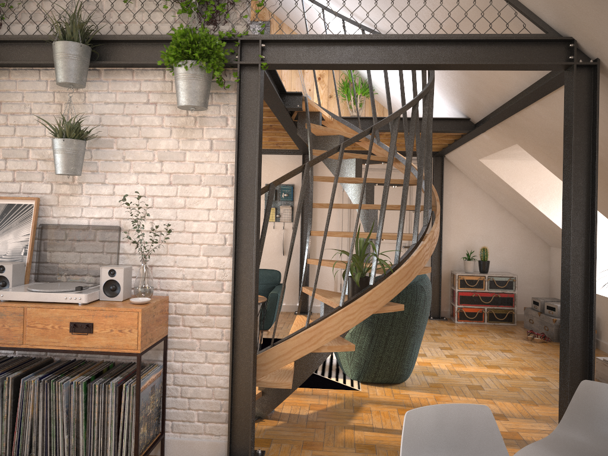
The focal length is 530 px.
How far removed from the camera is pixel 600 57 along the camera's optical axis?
9.54 ft

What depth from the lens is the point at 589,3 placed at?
8.55 ft

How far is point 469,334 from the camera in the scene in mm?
6642

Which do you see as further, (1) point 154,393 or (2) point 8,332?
(1) point 154,393

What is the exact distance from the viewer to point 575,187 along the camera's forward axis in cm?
298

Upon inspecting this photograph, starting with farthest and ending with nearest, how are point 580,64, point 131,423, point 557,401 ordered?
point 557,401 > point 580,64 > point 131,423

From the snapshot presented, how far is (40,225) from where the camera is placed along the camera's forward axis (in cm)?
325

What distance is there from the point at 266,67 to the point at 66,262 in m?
1.70

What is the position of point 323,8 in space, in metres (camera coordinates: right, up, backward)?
(0.21, 2.04, -5.43)

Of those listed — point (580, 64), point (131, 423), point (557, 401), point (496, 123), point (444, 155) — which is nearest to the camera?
point (131, 423)

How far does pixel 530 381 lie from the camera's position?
4788mm

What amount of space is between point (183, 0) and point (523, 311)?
6524mm

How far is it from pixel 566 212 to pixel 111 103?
278 centimetres

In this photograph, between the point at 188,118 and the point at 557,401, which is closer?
the point at 188,118

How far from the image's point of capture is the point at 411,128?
3.70 metres

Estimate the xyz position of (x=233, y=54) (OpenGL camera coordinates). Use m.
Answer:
(-0.42, 0.91, -3.15)

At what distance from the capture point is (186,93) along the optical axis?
294 cm

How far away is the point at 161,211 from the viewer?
3.21m

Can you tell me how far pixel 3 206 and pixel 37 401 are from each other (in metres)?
1.21

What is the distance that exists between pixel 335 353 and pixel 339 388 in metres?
0.38

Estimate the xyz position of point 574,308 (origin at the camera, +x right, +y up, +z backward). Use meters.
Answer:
(1.53, -0.58, -2.97)

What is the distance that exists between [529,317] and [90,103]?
6095mm

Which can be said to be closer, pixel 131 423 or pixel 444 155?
pixel 131 423
